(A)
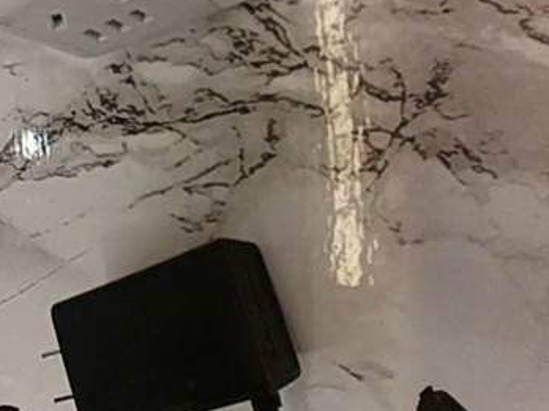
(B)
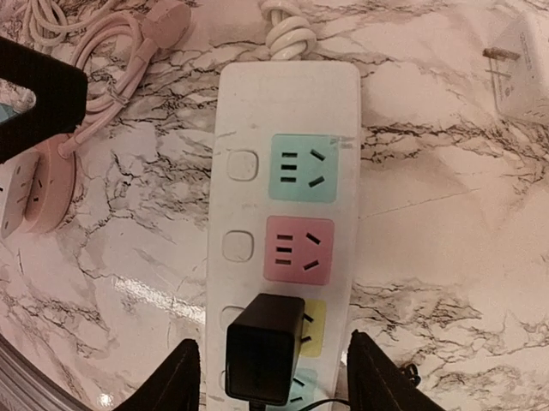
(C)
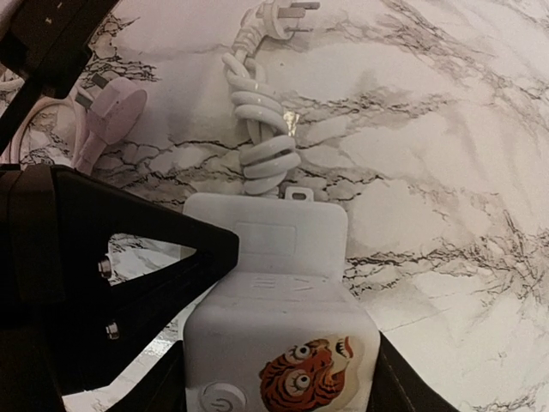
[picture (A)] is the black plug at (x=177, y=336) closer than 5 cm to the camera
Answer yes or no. No
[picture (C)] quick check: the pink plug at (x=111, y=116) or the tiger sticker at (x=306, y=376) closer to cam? tiger sticker
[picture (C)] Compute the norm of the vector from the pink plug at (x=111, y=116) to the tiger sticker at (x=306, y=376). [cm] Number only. 14.1
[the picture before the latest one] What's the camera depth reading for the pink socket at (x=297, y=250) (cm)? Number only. 14.7
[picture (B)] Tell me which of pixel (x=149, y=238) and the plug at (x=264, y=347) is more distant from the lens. pixel (x=149, y=238)
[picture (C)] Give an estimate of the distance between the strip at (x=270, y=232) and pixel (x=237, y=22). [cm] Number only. 13.8
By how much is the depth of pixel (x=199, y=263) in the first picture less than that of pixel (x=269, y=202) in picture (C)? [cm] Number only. 2.2
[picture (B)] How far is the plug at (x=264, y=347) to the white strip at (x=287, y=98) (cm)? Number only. 11.9
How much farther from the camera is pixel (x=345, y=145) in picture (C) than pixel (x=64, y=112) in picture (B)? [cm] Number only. 10.0
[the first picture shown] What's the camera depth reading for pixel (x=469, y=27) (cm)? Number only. 11.9
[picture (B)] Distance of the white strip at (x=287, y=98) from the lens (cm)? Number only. 14.8
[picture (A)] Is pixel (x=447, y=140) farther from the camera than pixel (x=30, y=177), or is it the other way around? pixel (x=30, y=177)
